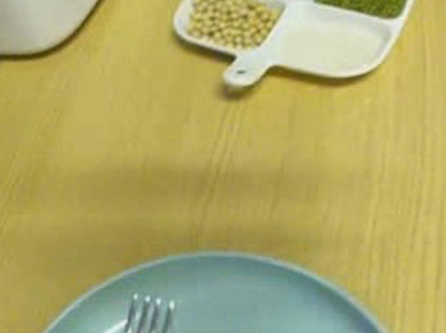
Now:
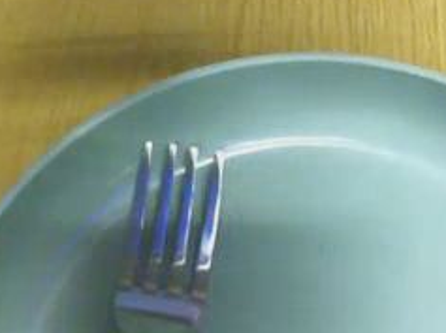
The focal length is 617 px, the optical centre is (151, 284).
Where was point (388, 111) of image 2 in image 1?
[269, 279]
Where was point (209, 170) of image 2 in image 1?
[169, 311]
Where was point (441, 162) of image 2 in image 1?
[298, 309]
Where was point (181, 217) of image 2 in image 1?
out of view
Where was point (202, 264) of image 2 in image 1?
out of view
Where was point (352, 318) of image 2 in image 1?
out of view
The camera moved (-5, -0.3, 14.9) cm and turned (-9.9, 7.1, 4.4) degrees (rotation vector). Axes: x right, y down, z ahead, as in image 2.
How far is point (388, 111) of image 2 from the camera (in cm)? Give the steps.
Same point in image 1: (269, 279)
Lens distortion: too large to triangulate
Depth ~ 16.6 cm
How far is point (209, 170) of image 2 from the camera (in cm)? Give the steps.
Same point in image 1: (169, 311)
Lens distortion: too large to triangulate
Depth ~ 17.5 cm
